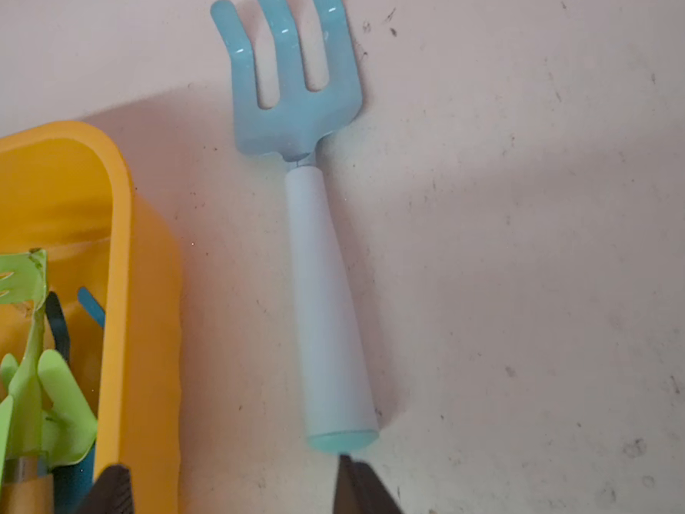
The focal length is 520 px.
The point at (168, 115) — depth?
27.6 centimeters

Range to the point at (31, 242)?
25.5 centimeters

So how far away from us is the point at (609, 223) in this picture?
20.5 centimeters

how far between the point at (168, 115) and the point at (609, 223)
21.3 centimeters

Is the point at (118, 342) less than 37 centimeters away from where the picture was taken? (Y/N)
Y

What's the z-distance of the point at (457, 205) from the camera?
21.8 centimeters

